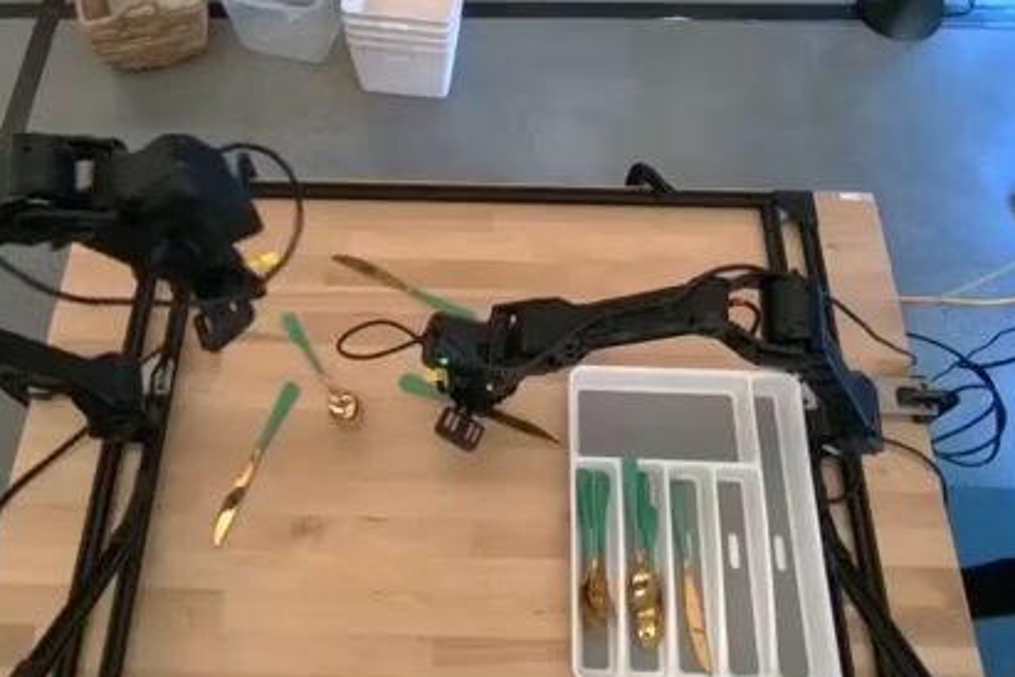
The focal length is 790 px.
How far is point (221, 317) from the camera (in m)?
0.67
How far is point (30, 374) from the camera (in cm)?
81.9
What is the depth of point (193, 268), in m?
0.69
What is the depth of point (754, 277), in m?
0.75
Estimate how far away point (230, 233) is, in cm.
68.3
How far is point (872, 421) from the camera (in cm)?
90.9
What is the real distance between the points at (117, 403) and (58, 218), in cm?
39.1
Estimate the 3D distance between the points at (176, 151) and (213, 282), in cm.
15.1
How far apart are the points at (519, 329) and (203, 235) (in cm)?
34.1
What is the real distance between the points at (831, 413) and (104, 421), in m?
0.84
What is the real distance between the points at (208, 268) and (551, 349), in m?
0.35
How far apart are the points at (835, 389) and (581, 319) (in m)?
0.29
